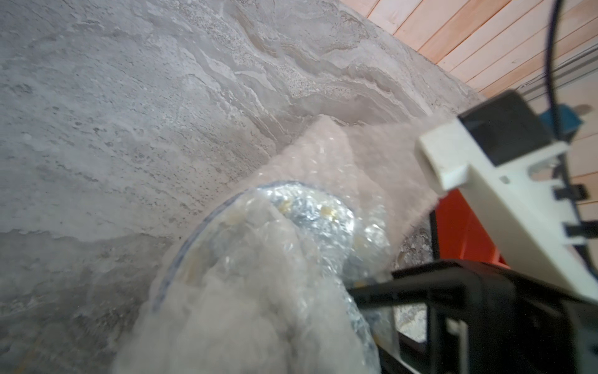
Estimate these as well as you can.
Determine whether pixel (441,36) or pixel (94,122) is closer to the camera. Pixel (94,122).
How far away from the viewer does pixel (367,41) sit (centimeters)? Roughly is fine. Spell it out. Thirty centimetres.
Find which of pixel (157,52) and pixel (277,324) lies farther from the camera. Pixel (157,52).
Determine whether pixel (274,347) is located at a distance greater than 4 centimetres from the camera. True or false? True.
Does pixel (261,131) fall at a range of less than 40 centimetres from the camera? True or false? True.
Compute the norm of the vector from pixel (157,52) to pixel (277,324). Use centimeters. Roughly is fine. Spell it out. Eighteen centimetres.
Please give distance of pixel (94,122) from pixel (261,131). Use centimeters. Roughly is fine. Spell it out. Ten centimetres.
